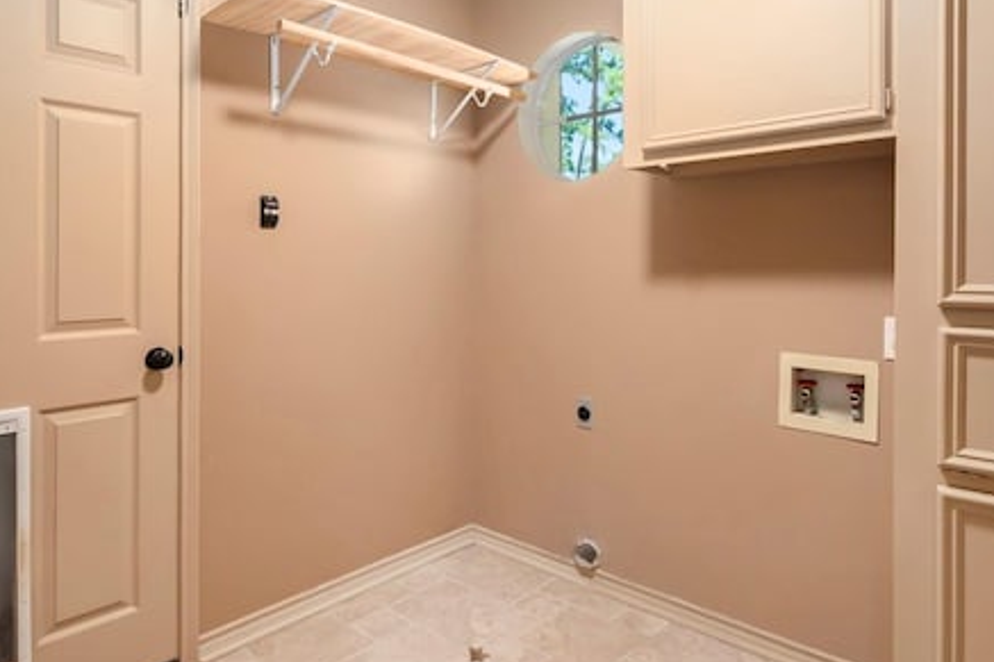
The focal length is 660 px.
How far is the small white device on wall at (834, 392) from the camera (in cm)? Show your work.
Opposite edges: (778, 397), (879, 397)
Real span ≈ 31.8 cm
Span in the image = 879 - 778 = 101 px
Distance from the camera = focal length × real span / span in the image = 660 × 31.8 / 101 = 207.8 cm
